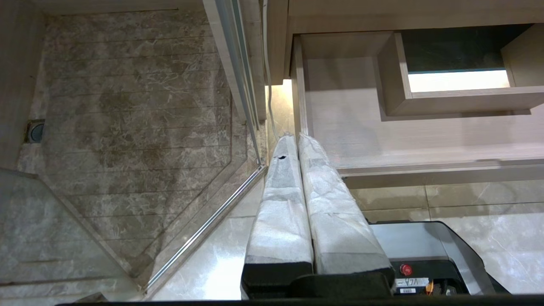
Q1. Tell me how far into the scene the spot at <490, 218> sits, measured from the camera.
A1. About 0.958 m

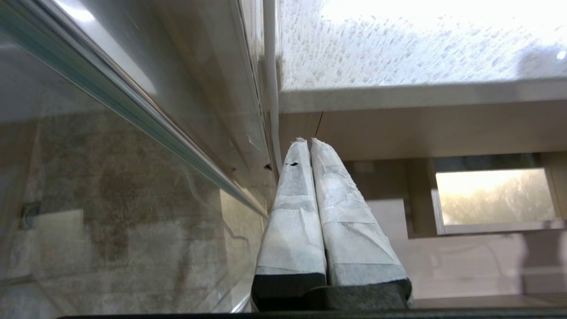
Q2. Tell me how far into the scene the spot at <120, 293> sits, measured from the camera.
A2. About 0.920 m

